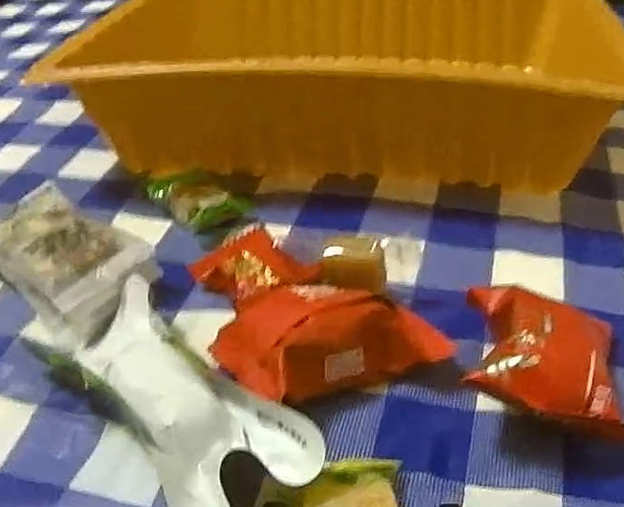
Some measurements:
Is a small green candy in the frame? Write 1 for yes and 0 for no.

1

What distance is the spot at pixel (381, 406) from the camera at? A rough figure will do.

20 centimetres

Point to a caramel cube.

(354, 264)

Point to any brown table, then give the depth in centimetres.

No brown table in view, so I can't say.

